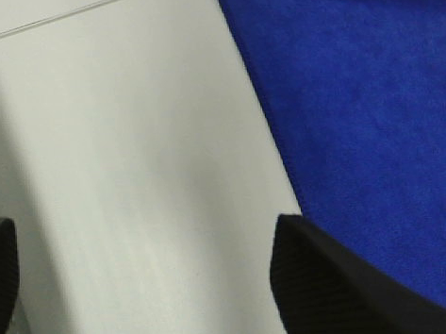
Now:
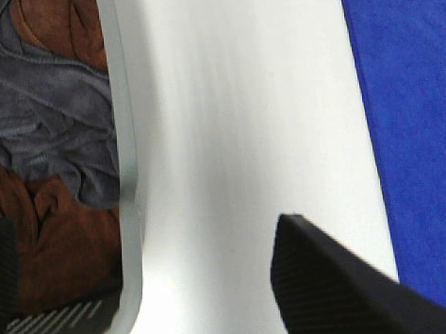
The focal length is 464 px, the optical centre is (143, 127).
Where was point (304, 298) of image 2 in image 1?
on the gripper
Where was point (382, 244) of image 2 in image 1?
out of view
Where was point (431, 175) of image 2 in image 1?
hidden
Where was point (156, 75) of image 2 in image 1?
[62, 246]
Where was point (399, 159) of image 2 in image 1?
hidden
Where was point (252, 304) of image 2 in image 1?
out of view
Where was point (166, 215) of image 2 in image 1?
out of view
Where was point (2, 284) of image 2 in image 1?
on the gripper
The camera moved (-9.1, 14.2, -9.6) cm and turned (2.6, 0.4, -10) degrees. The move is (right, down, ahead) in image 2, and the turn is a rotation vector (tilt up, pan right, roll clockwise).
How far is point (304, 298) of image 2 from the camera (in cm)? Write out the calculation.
Match in image 1: it moves with the camera, so can't triangulate
Estimated depth ≈ 10.2 cm
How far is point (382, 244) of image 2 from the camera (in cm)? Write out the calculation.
Match in image 1: out of view, so can't triangulate
Estimated depth ≈ 39.9 cm
